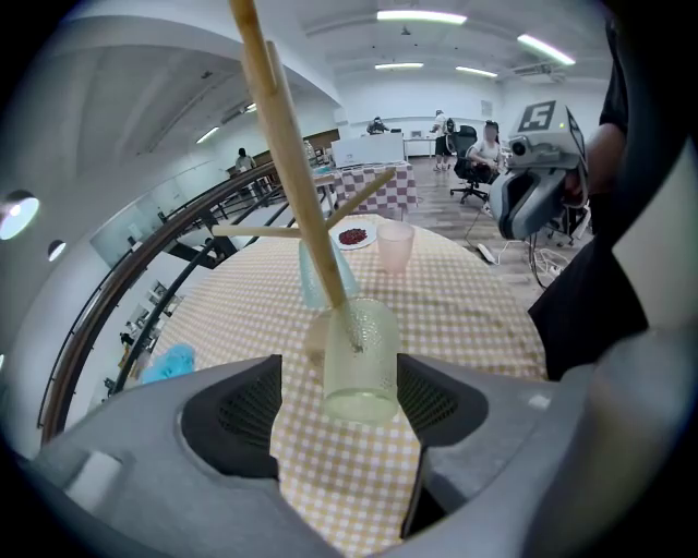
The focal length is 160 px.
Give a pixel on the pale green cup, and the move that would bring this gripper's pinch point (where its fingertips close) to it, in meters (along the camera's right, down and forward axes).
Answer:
(359,366), offset (0.003, 0.012, 0.001)

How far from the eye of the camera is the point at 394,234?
339 mm

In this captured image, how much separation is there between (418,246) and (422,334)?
248mm

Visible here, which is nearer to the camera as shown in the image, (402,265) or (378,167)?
(402,265)

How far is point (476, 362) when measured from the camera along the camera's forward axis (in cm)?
20.3

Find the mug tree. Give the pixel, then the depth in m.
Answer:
(287,152), 0.078 m

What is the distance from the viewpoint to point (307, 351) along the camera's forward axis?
0.895 ft

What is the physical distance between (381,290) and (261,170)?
53.63 inches

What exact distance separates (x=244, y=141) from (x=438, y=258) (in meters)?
6.72

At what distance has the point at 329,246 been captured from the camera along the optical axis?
133mm

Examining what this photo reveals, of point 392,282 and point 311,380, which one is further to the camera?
point 392,282

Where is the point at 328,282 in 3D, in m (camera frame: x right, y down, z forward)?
(-0.014, 0.006, 0.155)

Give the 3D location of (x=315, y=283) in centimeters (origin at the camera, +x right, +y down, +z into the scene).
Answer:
(-3.5, 0.9, 20.5)

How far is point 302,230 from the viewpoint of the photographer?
4.52 inches

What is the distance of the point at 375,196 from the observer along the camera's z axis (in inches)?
52.65

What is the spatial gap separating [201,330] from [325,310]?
1.170 ft

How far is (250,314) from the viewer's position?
362 millimetres

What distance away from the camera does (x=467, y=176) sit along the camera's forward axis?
1869mm

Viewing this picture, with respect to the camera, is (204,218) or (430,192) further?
(430,192)
